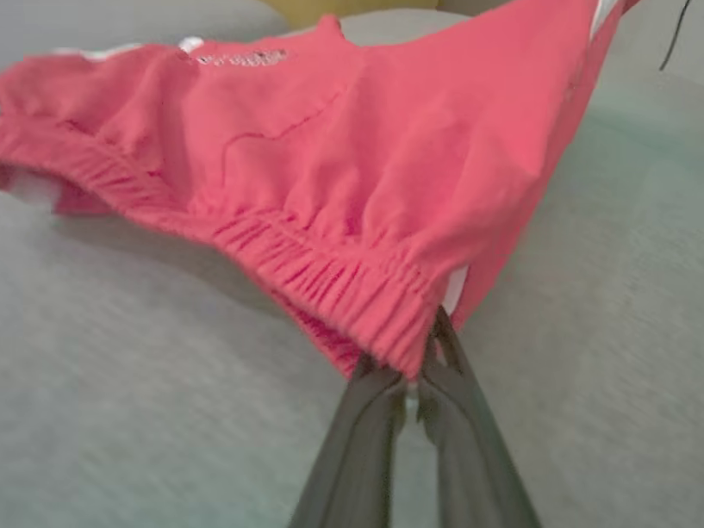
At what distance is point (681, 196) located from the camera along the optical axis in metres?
0.225

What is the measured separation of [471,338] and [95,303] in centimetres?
13.1

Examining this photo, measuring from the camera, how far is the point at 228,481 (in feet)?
0.372

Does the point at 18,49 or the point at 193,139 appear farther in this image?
the point at 18,49

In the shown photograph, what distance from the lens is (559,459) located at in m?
0.120

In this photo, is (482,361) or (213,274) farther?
(213,274)

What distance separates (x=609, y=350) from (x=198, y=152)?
0.180m

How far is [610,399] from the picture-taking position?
13.5 cm

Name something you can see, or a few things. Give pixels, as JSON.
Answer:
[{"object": "garment", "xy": [340, 158]}]

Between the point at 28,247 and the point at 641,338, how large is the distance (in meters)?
0.243

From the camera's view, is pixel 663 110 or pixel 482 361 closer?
pixel 482 361

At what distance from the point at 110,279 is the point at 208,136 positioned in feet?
0.221

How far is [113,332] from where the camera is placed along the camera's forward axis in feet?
0.479

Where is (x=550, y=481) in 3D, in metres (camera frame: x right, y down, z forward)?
(0.059, 0.065, 0.116)

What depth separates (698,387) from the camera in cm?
14.2

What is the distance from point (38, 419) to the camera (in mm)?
126

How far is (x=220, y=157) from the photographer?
17.1cm

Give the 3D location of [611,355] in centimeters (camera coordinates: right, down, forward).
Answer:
(9.8, 3.5, 14.7)
